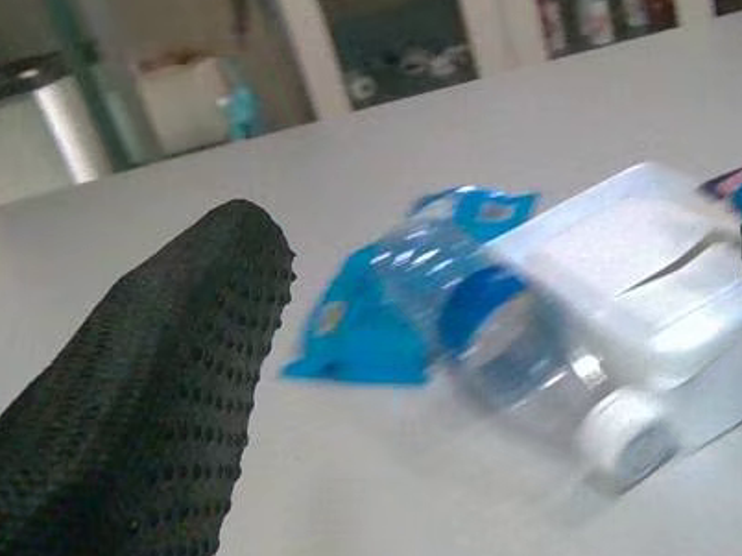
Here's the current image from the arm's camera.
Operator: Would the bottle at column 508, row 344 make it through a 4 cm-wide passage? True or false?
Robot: false
